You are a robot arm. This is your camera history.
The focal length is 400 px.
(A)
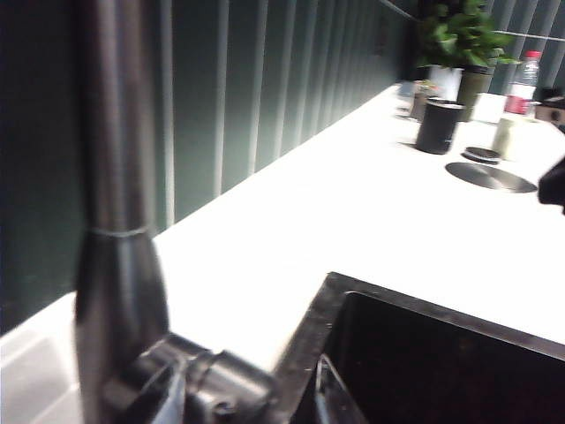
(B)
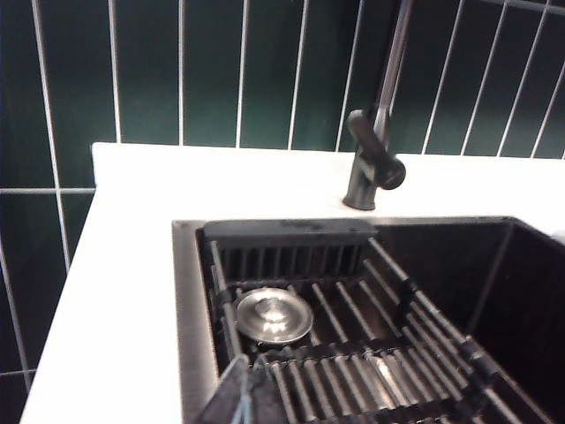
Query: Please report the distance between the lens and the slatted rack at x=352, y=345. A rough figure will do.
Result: Approx. 40 cm.
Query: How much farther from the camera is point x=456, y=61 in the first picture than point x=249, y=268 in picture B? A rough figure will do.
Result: 99 cm.
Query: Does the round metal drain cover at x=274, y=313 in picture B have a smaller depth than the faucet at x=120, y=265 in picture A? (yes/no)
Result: No.
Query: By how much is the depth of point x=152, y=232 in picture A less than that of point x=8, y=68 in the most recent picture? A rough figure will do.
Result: 29 cm.
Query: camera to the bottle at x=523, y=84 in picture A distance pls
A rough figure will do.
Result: Approx. 113 cm.
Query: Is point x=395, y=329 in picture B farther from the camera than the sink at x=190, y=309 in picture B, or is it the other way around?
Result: Point x=395, y=329 in picture B.
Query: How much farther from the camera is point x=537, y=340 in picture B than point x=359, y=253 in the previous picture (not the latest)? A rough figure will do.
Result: 8 cm.
